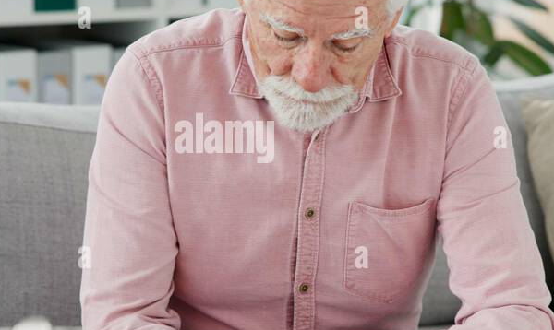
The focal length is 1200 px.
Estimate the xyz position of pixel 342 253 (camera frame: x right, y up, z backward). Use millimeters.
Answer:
(82, -111, -1511)

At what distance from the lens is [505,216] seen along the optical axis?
1508 mm

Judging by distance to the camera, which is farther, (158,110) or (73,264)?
(73,264)

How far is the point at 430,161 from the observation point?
1538 millimetres

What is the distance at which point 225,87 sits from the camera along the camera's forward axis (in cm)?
154

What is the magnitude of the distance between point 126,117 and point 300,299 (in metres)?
0.32

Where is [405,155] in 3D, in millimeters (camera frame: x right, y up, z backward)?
(165, 12, -1547)

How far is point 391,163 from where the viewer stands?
154cm

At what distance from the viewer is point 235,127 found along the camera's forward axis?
1519 mm

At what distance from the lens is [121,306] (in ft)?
4.63

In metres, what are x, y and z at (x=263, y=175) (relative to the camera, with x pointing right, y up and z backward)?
(-0.02, -0.01, -1.52)

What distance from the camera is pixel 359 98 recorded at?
5.06ft

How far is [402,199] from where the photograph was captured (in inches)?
60.6

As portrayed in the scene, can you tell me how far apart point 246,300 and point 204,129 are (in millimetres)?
223

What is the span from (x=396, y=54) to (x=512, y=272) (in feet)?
1.06

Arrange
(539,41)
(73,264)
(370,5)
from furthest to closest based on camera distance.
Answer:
(539,41)
(73,264)
(370,5)

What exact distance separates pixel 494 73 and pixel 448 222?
5.90 feet

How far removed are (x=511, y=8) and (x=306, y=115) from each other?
7.24ft

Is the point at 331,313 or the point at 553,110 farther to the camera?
the point at 553,110

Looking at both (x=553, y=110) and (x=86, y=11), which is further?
(x=86, y=11)

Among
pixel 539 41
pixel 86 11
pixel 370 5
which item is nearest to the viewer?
pixel 370 5

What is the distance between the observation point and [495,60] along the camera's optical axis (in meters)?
2.89

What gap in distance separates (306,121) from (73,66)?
1.23 m
